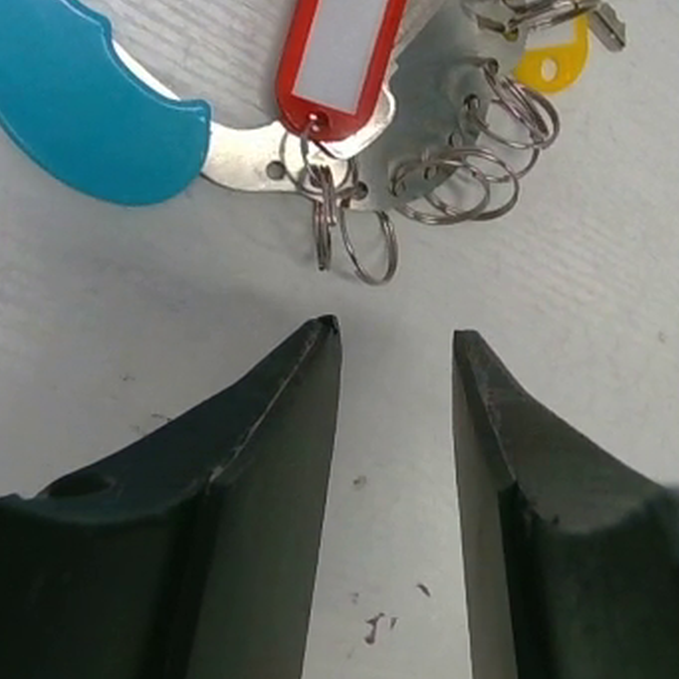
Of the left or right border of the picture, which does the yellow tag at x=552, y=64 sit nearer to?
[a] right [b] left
a

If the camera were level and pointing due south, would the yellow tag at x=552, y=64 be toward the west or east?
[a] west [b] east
a

